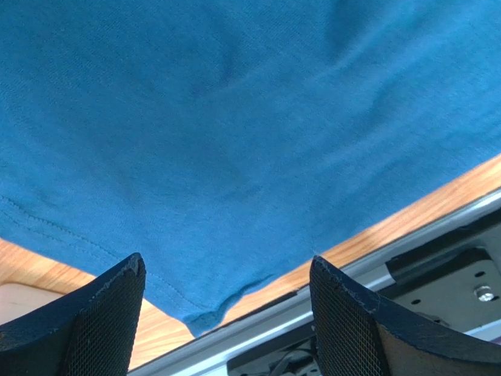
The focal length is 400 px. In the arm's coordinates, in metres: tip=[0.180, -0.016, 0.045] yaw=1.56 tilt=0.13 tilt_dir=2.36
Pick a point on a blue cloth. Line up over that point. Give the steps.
Blue cloth: at (196, 128)
Spot straight below the gripper: (219, 190)
Gap right in the picture ~ -0.009 m
Gap up in the picture ~ 0.034 m
Picture right, in the arm's axes = (cos(yaw), sin(yaw)) = (cos(1.56), sin(1.56)) = (0.011, 1.000)
Picture up, in the arm's axes = (-sin(yaw), cos(yaw)) = (-1.000, 0.011)
Move = gap right * picture right + gap up * picture up = -0.009 * (0.011, 1.000) + 0.034 * (-1.000, 0.011) = (-0.034, -0.009) m
Target = tip + move = (0.180, -0.016) + (-0.034, -0.009) = (0.146, -0.025) m
Length of the move = sqrt((-0.034)**2 + (-0.009)**2) = 0.035 m
Already lined up (within 0.02 m)? 0.035 >= 0.02, so no
